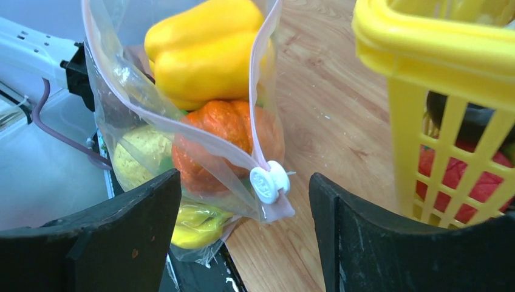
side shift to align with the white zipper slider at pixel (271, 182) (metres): 0.013 right
